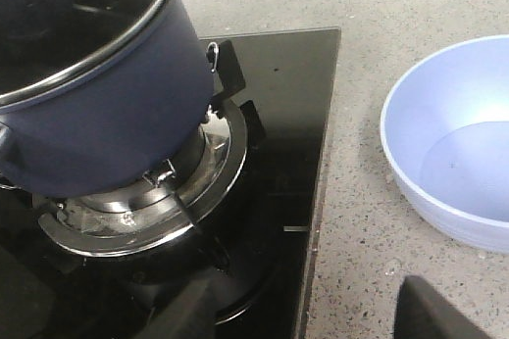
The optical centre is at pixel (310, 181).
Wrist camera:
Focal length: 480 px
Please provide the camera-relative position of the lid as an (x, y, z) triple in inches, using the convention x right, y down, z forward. (-5.2, -3.5, 10.2)
